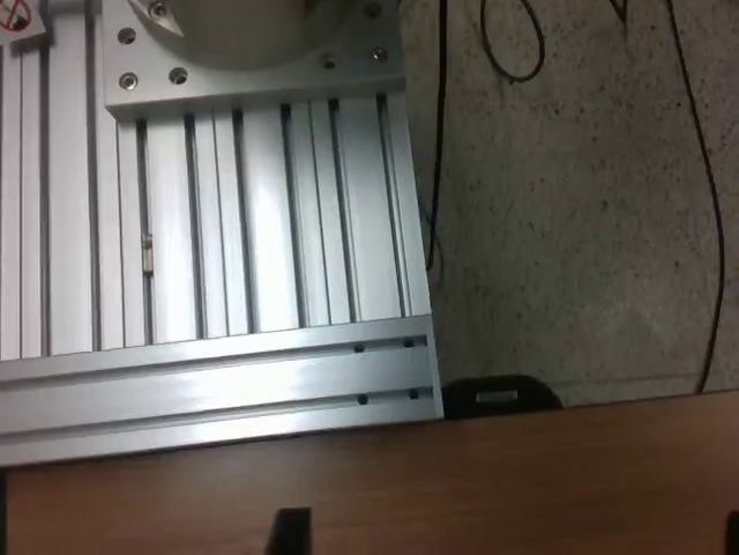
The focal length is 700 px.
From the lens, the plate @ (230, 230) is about 0.422 m away.
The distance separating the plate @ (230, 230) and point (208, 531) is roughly 0.191 m.
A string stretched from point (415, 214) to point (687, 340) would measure 0.940 m.
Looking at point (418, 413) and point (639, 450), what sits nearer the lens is point (418, 413).
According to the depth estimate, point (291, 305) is 0.413 m from the camera.
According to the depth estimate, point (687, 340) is 1.198 m from the camera.
